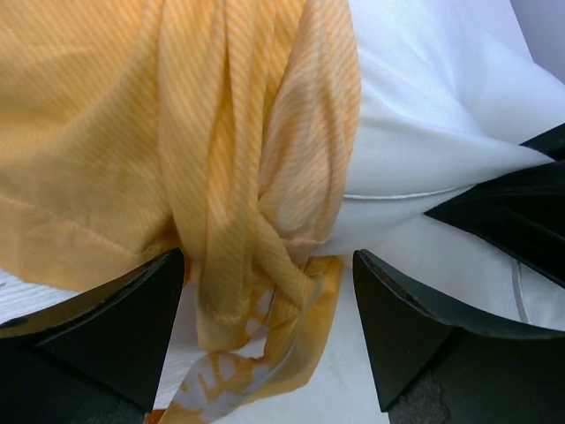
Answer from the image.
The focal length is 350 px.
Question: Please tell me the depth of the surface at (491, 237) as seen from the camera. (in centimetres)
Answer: ~15.9 centimetres

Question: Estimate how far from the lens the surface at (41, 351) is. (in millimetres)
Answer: ~62 millimetres

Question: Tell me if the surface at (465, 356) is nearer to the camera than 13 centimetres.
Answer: Yes

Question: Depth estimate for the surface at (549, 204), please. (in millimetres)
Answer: ~130 millimetres

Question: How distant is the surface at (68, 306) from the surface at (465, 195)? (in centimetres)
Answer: ~15.1 centimetres

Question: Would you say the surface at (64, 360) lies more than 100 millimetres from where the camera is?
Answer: No

